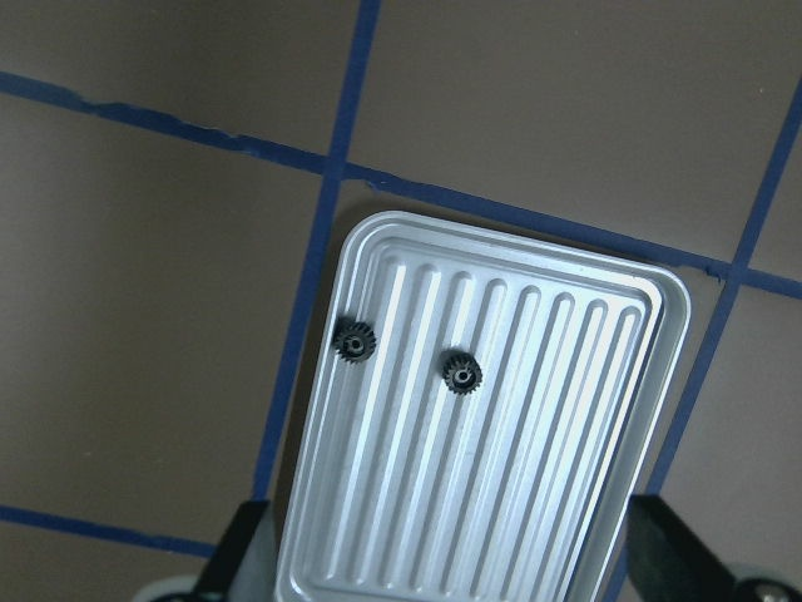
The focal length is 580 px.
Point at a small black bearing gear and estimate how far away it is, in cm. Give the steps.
Position in the image: (460, 369)
Endpoints: (452, 355), (470, 391)
Apparent size = √((470 - 452)² + (391 - 355)²) = 40 px
Physical size ≈ 2.2 cm
Depth = focal length · physical size / apparent size = 580 · 2.2 / 40 = 31.9 cm
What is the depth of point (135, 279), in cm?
31.4
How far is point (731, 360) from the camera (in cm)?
34.7
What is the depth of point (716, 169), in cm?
32.1
